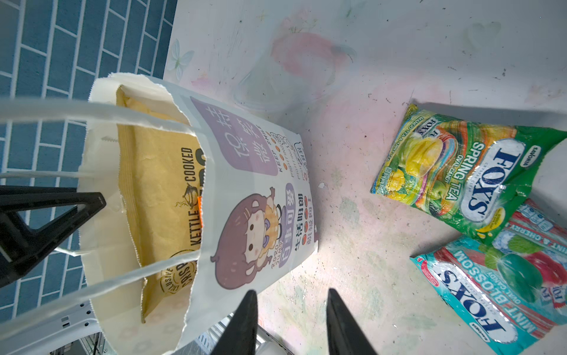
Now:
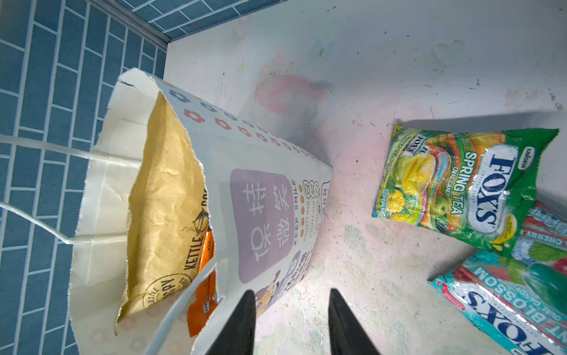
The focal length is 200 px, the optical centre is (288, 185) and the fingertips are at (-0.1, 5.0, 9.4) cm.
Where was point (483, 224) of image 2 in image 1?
[473, 213]
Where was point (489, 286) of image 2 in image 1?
[465, 267]
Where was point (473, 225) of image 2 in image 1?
[464, 213]
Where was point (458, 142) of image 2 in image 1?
[469, 130]
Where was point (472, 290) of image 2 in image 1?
[449, 269]
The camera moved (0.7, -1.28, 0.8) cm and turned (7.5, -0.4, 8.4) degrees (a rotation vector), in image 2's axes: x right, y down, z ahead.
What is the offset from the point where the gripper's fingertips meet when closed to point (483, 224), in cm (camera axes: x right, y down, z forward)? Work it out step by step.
Match in image 1: (473, 213)
Lens distortion: small
With the camera's turn undone = (473, 213) rotated by (-7.5, 0.4, -8.4) degrees = (483, 212)
Parallax in y = 212 - 224 = -12 px
Pixels from centre = 212 - 185 = 27 px
Depth = (focal length * move down - pixels from centre * move ahead) / parallax = (200 * (-1.28) - 27 * 0.8) / (-12) = (-256 - 21.6) / (-12) = -277.6 / (-12) = 23.1 cm
Right of the camera ≈ 22.6 cm
Down from the camera ≈ 4.2 cm
Offset = (right, down, depth) - fingertips = (22.6, 4.2, 23.1) - (-0.1, 5.0, 9.4) = (22.7, -0.8, 13.7) cm
Between the fingers? no
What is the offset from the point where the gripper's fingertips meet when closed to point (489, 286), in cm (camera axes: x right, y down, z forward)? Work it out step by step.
Match in image 1: (465, 267)
Lens distortion: small
With the camera's turn undone = (465, 267) rotated by (-7.5, 0.4, -8.4) degrees = (490, 271)
Parallax in y = 271 - 286 = -15 px
Pixels from centre = 271 - 185 = 86 px
Depth = (focal length * move down - pixels from centre * move ahead) / parallax = (200 * (-1.28) - 86 * 0.8) / (-15) = (-256 - 68.8) / (-15) = -324.8 / (-15) = 21.7 cm
Right of the camera ≈ 22.0 cm
Down from the camera ≈ 10.2 cm
Offset = (right, down, depth) - fingertips = (22.0, 10.2, 21.7) - (-0.1, 5.0, 9.4) = (22.1, 5.2, 12.3) cm
Between the fingers? no
